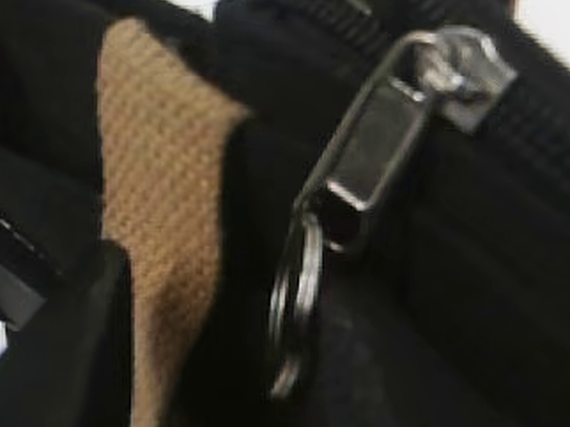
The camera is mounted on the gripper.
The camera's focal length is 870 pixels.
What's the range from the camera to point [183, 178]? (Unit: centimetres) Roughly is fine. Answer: 11 centimetres.
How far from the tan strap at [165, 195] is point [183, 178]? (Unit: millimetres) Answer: About 4 millimetres.
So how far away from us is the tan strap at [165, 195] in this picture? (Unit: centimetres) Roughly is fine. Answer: Looks like 11 centimetres.
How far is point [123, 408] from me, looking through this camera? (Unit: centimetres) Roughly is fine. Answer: That's 11 centimetres.
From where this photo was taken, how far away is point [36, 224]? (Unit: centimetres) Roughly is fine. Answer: The depth is 16 centimetres.
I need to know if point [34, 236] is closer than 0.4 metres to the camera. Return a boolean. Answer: true
